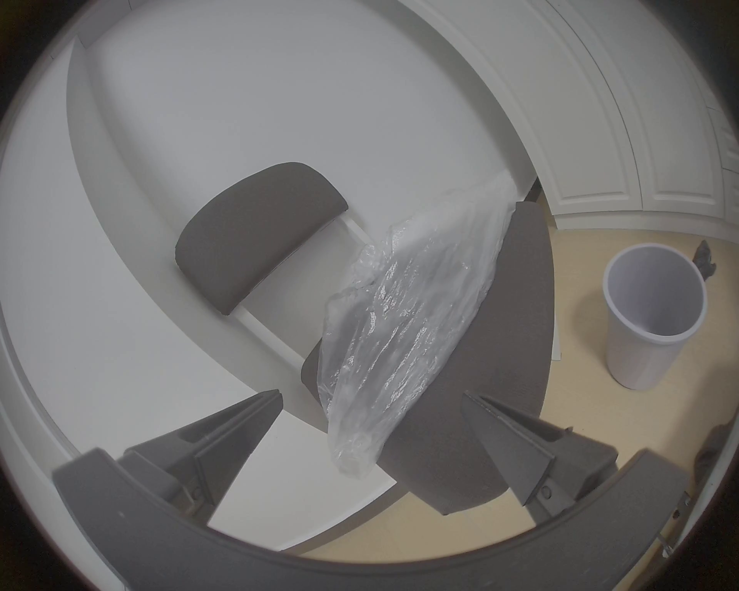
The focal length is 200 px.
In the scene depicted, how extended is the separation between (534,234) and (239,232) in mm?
473

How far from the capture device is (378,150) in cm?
53.7

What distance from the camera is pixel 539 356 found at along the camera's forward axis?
108 mm

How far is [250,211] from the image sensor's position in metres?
0.347

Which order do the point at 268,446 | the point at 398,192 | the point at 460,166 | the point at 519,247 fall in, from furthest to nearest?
the point at 460,166, the point at 398,192, the point at 268,446, the point at 519,247

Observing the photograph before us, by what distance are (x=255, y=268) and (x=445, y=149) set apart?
0.776 m

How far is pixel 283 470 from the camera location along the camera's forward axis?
10.68 inches

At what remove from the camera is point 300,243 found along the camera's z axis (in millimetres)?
403

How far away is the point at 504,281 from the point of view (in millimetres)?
170

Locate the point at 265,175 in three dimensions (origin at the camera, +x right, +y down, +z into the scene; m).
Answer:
(-0.237, -0.274, 0.375)

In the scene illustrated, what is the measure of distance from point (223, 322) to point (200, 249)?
144 millimetres

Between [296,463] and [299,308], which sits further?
[299,308]

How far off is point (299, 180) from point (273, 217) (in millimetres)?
124

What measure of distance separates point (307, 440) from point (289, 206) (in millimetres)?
455

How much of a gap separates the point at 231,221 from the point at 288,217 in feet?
0.379

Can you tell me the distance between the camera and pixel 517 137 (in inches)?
31.33

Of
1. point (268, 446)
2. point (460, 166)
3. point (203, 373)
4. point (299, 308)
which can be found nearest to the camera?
point (203, 373)

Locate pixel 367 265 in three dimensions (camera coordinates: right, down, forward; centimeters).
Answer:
(-0.3, -4.9, 31.1)

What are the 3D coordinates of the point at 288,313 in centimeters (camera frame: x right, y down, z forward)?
(-21.3, 4.5, 49.5)

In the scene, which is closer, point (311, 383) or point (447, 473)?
point (447, 473)

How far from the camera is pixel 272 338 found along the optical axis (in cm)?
36.4

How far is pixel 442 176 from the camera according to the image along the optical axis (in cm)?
63.8

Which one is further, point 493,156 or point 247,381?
point 493,156
